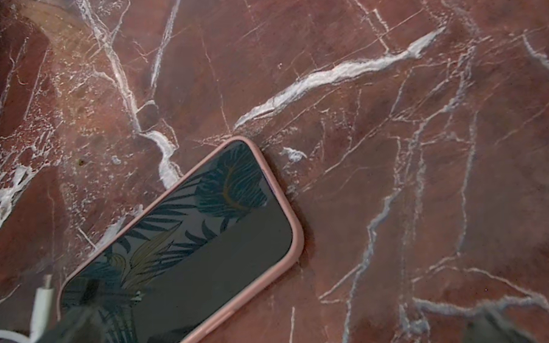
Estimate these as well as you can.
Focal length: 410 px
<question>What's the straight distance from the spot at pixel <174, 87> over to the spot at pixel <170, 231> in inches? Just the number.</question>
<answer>4</answer>
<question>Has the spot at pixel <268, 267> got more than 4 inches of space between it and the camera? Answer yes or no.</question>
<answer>yes</answer>
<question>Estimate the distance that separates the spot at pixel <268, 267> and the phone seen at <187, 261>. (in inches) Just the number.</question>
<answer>2</answer>
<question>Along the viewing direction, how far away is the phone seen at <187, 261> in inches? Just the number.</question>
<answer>9</answer>
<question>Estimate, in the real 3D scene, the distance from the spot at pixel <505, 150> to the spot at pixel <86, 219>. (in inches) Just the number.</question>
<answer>10</answer>
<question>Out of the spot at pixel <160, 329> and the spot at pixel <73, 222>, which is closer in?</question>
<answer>spot at pixel <160, 329></answer>
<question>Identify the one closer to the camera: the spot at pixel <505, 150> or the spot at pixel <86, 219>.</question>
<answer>spot at pixel <505, 150></answer>
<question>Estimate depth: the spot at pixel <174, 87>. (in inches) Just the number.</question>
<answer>11</answer>
